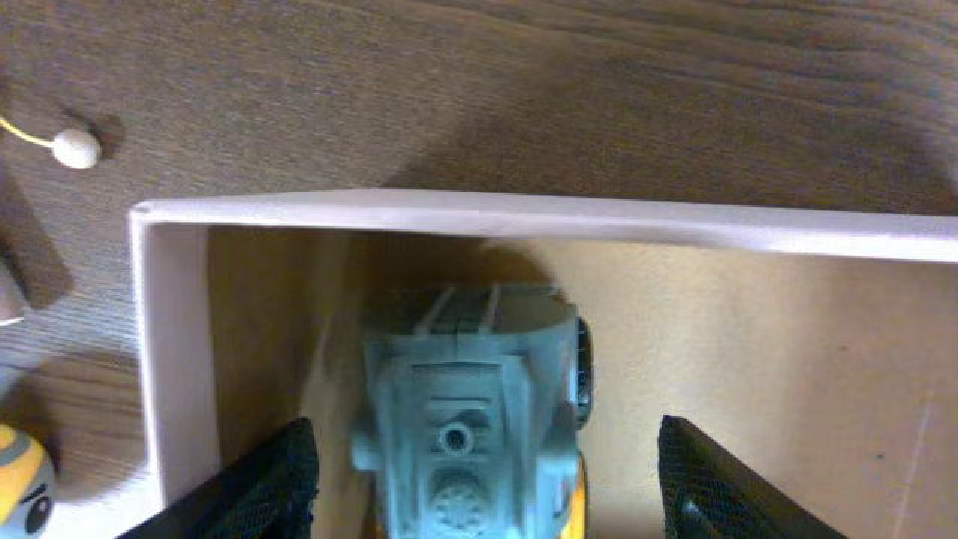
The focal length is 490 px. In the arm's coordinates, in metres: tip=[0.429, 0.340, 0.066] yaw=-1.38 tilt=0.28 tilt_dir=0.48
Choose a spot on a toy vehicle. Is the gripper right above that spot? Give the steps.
Toy vehicle: pixel (476, 352)
Spot straight below the gripper: (473, 445)
Error right in the image ≈ 0.001 m
Error up in the image ≈ 0.020 m
Image right, in the arm's axes = (cos(yaw), sin(yaw)) = (cos(-1.38), sin(-1.38)) = (0.190, -0.982)
Image up, in the arm's axes = (-sin(yaw), cos(yaw)) = (0.982, 0.190)
Move = error right × image right + error up × image up = 0.001 × (0.190, -0.982) + 0.020 × (0.982, 0.190) = (0.020, 0.003) m
Goal = tip + move = (0.429, 0.340) + (0.020, 0.003) = (0.449, 0.343) m
Length of the move = √(0.020² + 0.003²) = 0.02022 m
Lined up (within 0.02 m)? 0.02022 ≥ 0.02, so no
